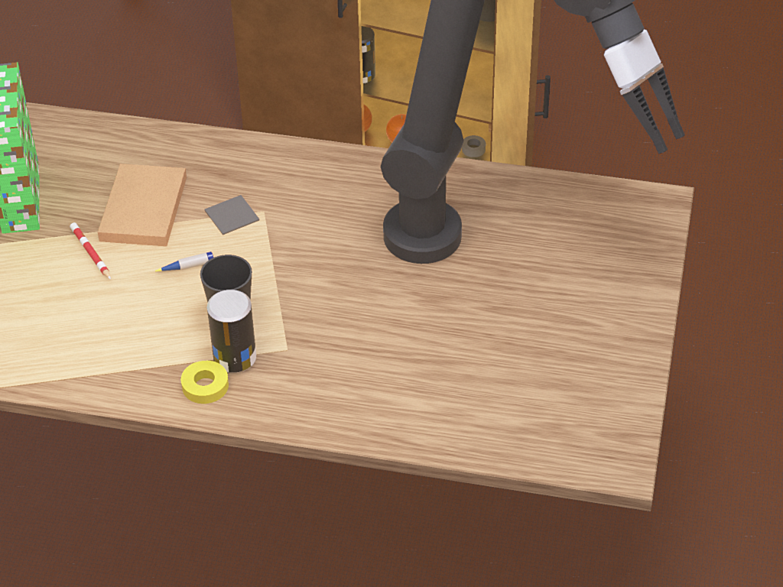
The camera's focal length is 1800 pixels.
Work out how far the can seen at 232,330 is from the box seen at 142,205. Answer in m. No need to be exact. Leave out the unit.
0.4
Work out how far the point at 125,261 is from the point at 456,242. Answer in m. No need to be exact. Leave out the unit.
0.5
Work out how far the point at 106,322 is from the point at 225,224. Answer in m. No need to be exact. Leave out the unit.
0.3
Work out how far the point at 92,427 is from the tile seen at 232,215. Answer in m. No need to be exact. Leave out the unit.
0.8
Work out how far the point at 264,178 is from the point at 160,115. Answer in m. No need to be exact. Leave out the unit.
1.3
